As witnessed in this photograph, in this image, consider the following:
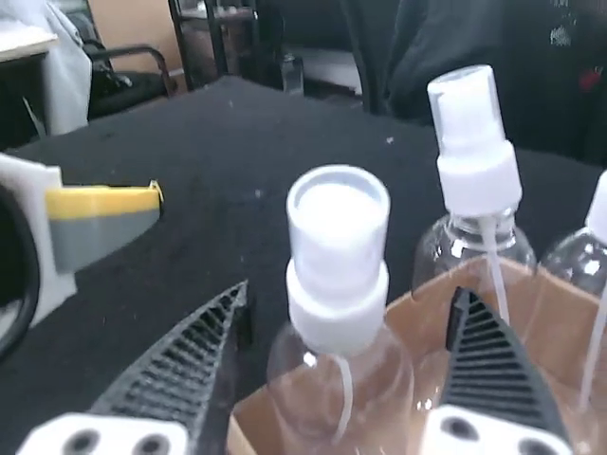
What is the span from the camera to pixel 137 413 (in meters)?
0.08

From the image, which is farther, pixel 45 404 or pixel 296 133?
pixel 296 133

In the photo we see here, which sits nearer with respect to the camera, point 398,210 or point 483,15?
point 398,210

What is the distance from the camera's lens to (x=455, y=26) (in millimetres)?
491

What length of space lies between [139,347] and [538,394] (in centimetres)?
21.7

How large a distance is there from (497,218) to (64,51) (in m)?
1.47

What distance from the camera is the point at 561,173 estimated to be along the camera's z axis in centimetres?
36.0

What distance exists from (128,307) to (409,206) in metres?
0.22

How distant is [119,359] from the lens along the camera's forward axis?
24.1cm

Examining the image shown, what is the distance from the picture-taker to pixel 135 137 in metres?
0.49

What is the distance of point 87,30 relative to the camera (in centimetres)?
183.5

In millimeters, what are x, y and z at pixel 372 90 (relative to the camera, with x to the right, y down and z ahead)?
(125, -222, 720)

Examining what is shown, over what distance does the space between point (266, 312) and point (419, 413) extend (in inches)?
4.07

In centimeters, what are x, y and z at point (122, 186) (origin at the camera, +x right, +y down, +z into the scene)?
(-16.1, -3.4, 39.9)

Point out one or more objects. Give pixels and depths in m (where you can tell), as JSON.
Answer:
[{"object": "cardboard box", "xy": [425, 328], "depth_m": 0.195}, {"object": "spray-topped bottle", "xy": [339, 248]}]

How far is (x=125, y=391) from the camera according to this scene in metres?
0.09

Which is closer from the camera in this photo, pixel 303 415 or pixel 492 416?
pixel 492 416

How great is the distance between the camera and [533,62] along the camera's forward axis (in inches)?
20.00
